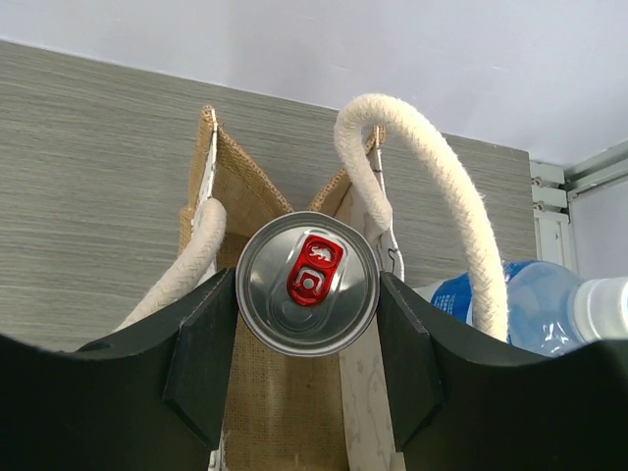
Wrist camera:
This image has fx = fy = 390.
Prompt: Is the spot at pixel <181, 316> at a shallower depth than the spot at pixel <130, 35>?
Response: yes

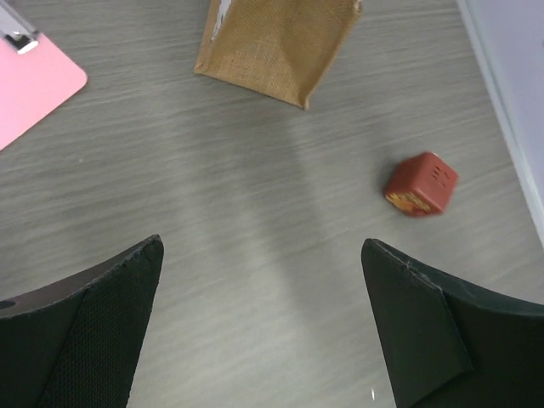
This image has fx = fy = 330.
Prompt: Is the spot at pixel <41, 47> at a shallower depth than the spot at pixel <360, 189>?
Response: yes

